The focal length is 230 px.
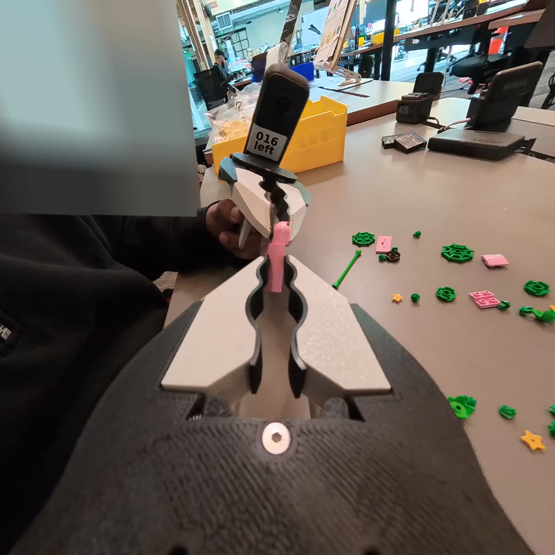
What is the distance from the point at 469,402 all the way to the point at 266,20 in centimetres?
698.9

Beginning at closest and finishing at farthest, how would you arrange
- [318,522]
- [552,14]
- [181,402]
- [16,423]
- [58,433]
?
[318,522] < [181,402] < [16,423] < [58,433] < [552,14]

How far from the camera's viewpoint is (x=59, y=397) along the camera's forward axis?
176 mm

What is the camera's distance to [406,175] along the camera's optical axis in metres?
0.416

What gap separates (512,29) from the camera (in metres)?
1.463

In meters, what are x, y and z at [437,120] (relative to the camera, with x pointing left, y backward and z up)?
(-0.378, -0.550, 0.370)

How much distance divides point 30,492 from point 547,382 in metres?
0.353

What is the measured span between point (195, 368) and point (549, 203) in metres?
0.434

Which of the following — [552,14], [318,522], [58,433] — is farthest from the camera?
[552,14]

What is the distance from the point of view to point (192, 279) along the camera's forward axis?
0.342 m

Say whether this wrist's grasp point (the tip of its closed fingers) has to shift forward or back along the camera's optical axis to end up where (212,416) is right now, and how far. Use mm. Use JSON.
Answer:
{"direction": "back", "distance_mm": 96}

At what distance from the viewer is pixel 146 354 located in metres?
0.072

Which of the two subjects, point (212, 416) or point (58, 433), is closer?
point (212, 416)

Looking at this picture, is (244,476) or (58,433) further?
(58,433)

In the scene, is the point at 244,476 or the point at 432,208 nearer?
the point at 244,476

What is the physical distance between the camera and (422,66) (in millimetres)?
4451

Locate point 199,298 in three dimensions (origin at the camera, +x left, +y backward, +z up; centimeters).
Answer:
(10.3, -30.7, -2.8)

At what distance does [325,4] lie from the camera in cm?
456.1

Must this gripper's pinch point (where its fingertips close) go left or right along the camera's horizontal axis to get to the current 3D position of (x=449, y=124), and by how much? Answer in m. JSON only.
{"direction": "right", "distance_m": 0.398}

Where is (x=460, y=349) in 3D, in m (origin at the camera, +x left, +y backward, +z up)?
(-0.149, -0.190, -0.059)

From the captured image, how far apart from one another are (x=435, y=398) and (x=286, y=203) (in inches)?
6.38

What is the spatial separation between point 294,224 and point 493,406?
0.185 m

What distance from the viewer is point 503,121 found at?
48.2 centimetres

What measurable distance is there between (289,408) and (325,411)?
148 mm

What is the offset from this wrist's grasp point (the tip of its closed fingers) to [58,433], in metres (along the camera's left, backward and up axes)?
(0.161, -0.019, -0.129)

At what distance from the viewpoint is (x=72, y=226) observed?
0.245m

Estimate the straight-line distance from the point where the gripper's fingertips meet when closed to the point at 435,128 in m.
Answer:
0.633
